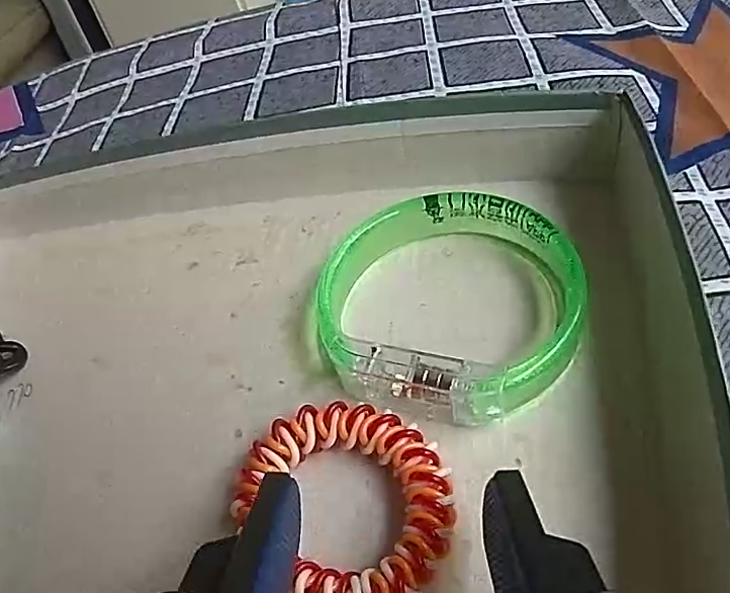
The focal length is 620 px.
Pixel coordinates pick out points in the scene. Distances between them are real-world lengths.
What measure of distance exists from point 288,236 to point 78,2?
98.1cm

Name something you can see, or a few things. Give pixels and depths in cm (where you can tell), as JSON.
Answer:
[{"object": "green clear bangle", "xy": [451, 308]}, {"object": "orange-and-white coil hair tie", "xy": [350, 515]}, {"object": "shallow white tray", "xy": [668, 272], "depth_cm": 14.3}]

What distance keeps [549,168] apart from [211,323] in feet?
0.40

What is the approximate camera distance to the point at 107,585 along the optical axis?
145 millimetres

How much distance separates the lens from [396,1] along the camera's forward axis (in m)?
0.32

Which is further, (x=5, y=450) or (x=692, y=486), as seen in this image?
(x=5, y=450)

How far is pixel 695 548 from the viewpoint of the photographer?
110mm

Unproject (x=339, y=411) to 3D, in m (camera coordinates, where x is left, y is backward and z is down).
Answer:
(0.007, -0.156, 0.029)

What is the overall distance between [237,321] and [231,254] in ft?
0.10

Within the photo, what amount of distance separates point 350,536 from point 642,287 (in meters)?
0.10

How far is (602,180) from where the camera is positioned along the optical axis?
7.54 inches

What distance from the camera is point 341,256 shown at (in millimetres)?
186

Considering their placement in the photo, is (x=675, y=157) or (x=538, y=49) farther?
(x=538, y=49)

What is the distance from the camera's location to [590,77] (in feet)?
0.79

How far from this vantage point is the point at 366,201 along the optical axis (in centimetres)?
21.5

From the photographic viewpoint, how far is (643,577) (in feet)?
0.40

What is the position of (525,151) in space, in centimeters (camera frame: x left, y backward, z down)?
(-5.2, -19.6, -4.8)

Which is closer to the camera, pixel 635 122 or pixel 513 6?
pixel 635 122
